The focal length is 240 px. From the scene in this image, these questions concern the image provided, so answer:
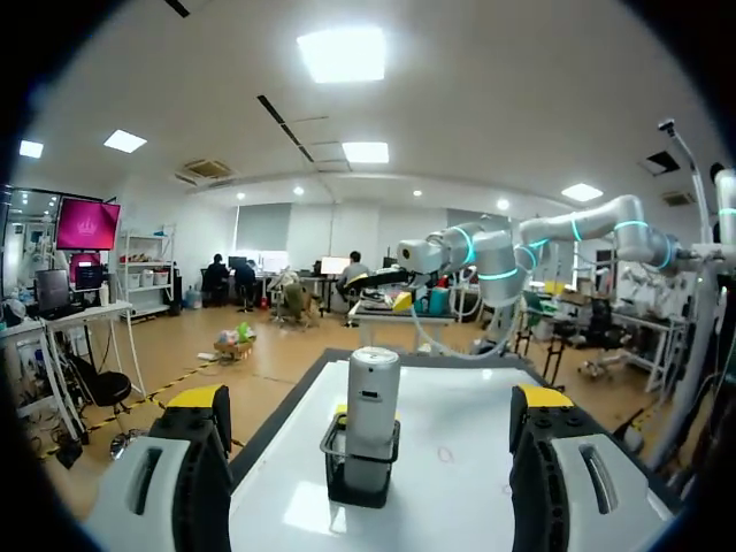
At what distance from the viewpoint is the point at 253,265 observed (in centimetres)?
481.9

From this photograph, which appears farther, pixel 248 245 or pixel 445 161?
pixel 248 245

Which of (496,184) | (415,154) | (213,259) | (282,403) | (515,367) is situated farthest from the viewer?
(213,259)

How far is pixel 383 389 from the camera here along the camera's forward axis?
0.664 ft

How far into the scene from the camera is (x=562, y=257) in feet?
12.358

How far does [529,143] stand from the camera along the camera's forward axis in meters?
2.067

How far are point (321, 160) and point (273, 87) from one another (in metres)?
1.824

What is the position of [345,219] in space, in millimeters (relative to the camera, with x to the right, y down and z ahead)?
(-599, -1394, 4997)

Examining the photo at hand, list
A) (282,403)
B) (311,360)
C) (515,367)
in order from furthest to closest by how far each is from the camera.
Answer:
1. (311,360)
2. (515,367)
3. (282,403)

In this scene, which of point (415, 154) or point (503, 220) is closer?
point (415, 154)

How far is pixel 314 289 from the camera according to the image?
500.5 centimetres

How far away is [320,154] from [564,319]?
3.585 meters

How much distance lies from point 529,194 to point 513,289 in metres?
4.266

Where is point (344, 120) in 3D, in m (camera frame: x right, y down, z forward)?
(-0.322, -1.796, 2.200)

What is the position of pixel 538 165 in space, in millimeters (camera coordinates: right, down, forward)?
(2286, -1668, 2504)

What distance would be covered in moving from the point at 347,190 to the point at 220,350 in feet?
11.799

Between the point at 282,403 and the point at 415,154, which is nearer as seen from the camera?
the point at 282,403

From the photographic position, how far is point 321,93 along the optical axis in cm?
169.1

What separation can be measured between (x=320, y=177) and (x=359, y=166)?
2.386 feet

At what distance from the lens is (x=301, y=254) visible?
505.1 centimetres

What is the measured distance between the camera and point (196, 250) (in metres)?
4.153

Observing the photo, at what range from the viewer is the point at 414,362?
0.714 metres

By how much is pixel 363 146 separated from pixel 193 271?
166.56 inches
